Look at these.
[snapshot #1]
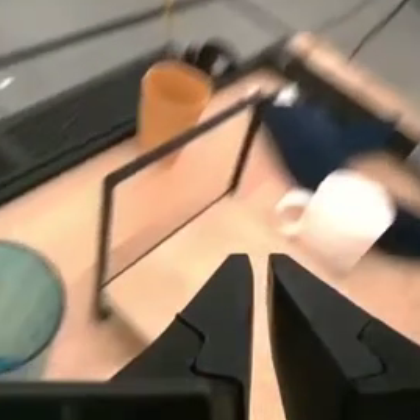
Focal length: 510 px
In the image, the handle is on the right.
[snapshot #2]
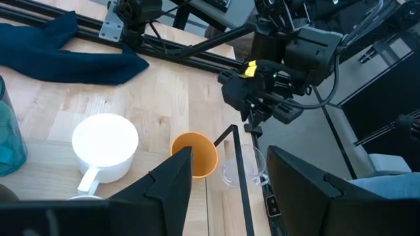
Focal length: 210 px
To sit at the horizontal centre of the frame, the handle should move right.
